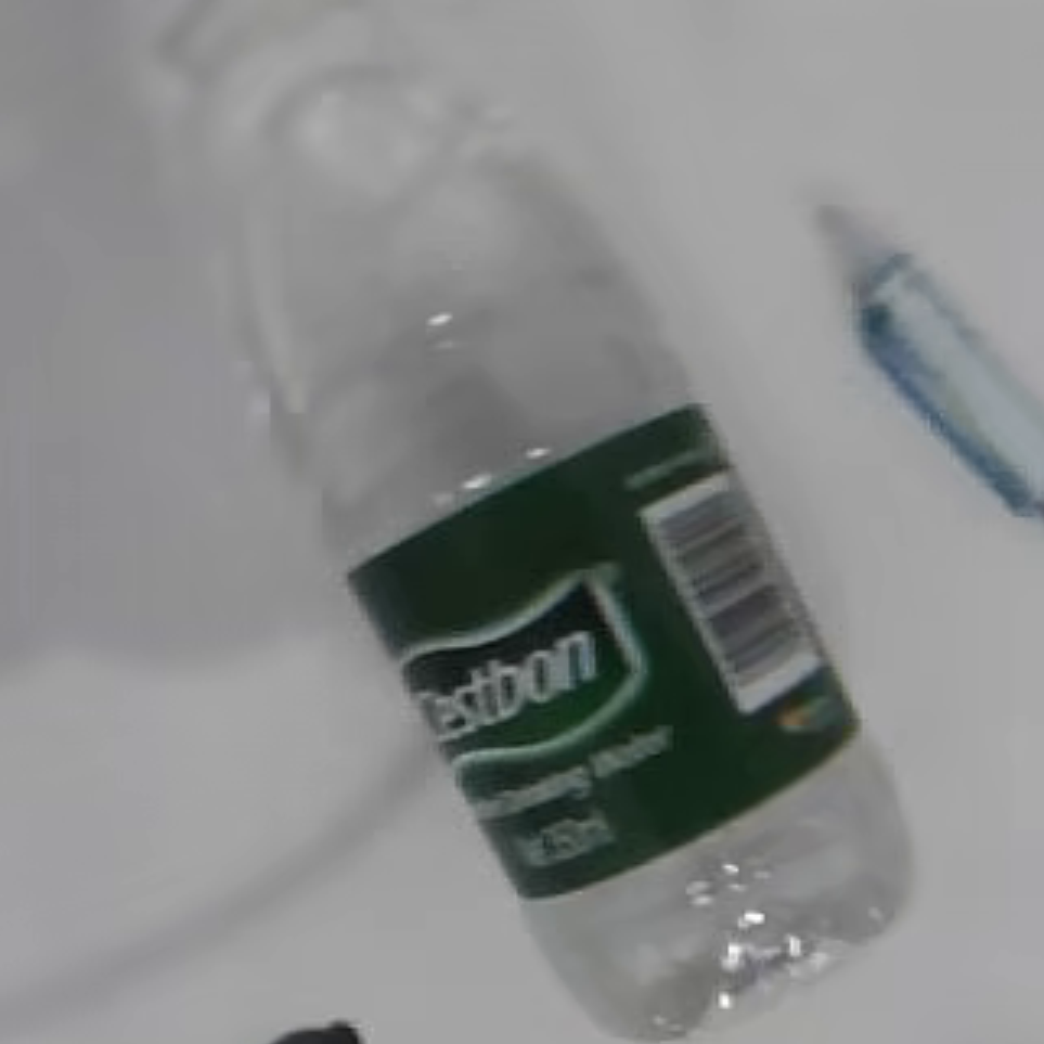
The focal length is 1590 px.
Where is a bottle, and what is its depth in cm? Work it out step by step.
Location: (548, 535)
Edge pixels: (348, 572), (691, 393)
Size in the image = √((691 − 348)² + (572 − 393)²) = 387 px
Actual size ≈ 5.4 cm
Distance from the camera = focal length × actual size / size in the image = 1590 × 5.4 / 387 = 22.2 cm
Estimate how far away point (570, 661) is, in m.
0.212
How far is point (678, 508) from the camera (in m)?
0.217
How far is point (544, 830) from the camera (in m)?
0.219
